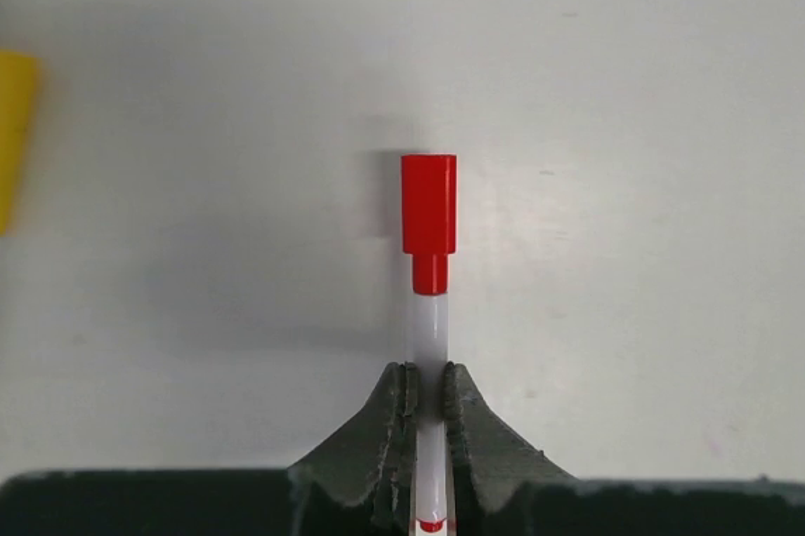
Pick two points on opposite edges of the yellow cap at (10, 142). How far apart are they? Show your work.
True span ≈ 3.5 cm
Edge pixels: (10, 52), (10, 216)
Span in the image = 216 − 52 = 164 px
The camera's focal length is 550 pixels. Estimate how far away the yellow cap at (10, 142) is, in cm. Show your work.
Distance from the camera = focal length × true span ÷ span in the image = 550 × 3.5 ÷ 164 = 11.7 cm
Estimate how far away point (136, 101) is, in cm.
13.2
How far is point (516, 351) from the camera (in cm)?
16.6
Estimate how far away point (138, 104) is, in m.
0.132
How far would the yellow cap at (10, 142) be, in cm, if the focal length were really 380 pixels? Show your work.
Distance from the camera = focal length × true span ÷ span in the image = 380 × 3.5 ÷ 164 = 8.1 cm
